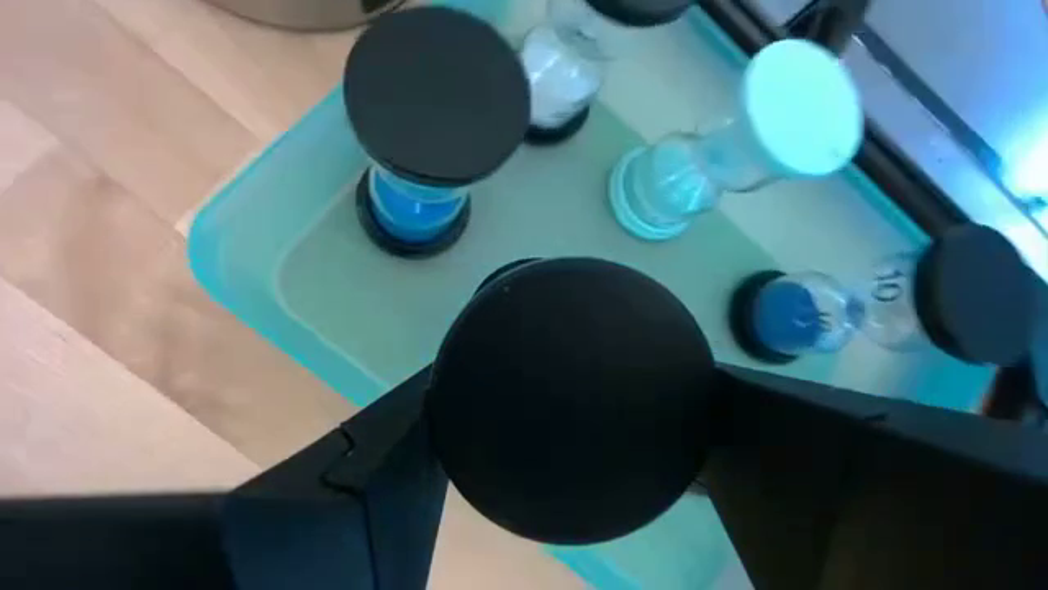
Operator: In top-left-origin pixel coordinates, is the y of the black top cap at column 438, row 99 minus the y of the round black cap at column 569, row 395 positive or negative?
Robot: Negative.
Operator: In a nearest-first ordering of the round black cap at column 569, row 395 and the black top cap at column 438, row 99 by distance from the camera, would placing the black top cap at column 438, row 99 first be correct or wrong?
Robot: Wrong.
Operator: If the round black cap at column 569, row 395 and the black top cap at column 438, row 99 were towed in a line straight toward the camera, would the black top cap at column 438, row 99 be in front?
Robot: No.
